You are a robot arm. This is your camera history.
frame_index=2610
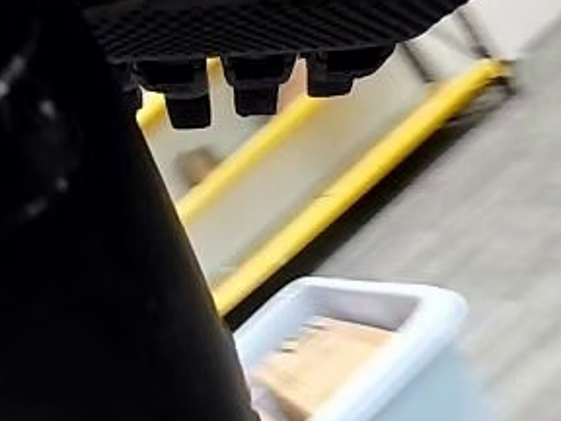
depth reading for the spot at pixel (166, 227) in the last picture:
2.4 in.
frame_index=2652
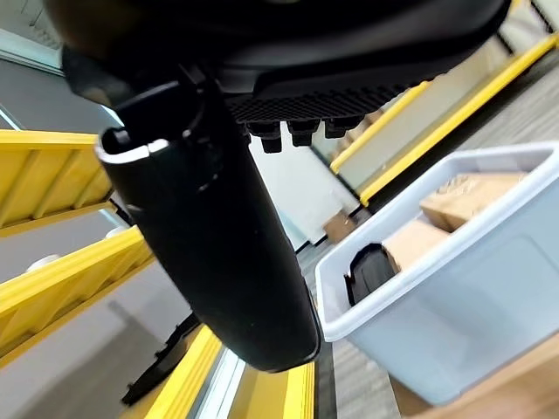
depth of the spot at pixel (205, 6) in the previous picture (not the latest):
2.5 in.
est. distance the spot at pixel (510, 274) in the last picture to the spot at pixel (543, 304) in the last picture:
3.2 in.
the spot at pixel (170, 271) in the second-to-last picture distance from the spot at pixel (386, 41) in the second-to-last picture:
1.6 in.
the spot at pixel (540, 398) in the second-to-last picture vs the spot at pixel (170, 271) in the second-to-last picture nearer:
The spot at pixel (170, 271) in the second-to-last picture.
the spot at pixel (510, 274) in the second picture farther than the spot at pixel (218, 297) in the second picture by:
13.4 in.
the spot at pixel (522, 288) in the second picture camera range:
16.1 in.
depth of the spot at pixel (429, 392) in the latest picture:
18.2 in.
